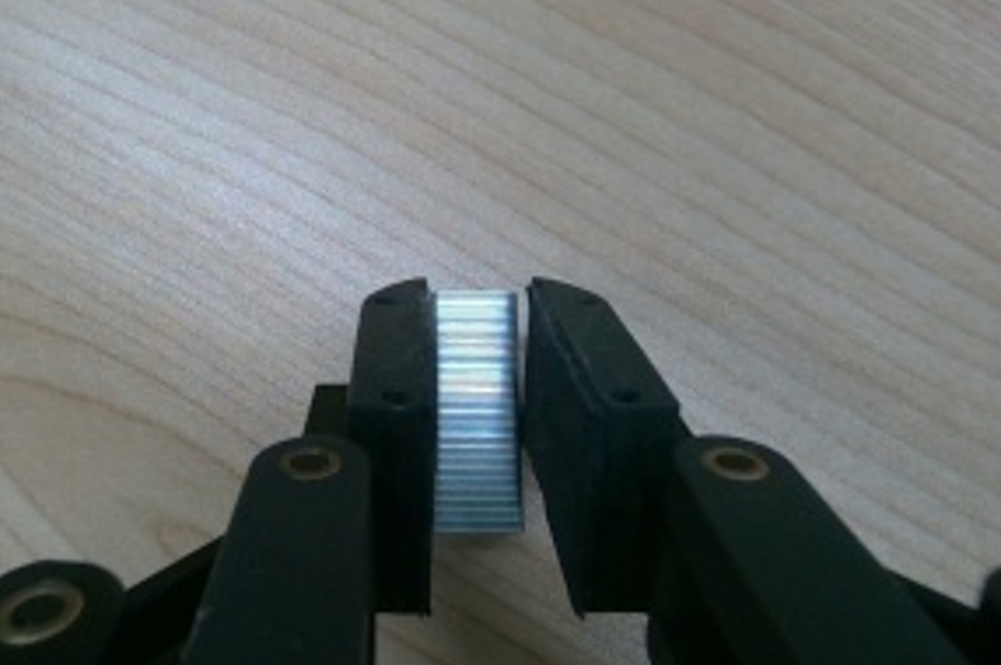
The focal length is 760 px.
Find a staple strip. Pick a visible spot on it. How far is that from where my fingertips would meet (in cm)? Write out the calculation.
Where the fingertips would meet: at (475, 337), depth ≈ 11.2 cm
Staple strip: at (477, 407), depth ≈ 9.6 cm
Forward = object depth − fingertip depth = 9.6 − 11.2 = -1.6 cm
Right of the fingertips ≈ -0.1 cm
Down from the fingertips ≈ 0.8 cm
Straight-line distance = √(forward² + right² + down²) = √((-1.6)² + (-0.1)² + 0.8²) = 1.8 cm
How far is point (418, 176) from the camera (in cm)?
12.9
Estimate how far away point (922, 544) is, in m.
0.114
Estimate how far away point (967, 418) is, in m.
0.119
